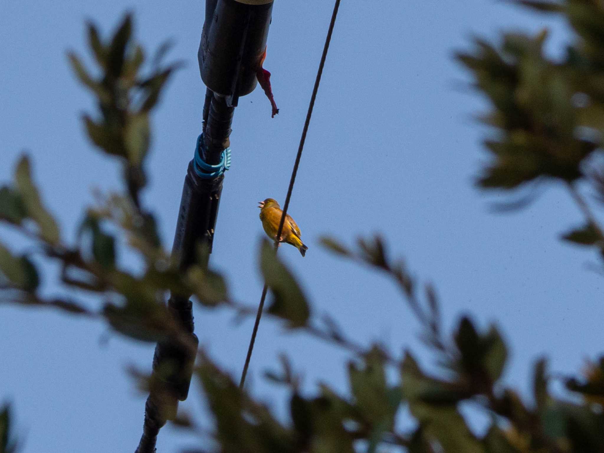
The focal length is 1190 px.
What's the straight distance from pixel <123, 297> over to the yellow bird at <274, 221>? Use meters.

1.387

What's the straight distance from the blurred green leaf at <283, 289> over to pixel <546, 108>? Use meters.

0.185

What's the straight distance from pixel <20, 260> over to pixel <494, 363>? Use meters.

0.285

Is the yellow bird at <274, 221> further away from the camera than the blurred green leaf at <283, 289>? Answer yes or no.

yes

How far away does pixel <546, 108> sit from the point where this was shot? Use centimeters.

66.8

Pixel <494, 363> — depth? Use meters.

0.690

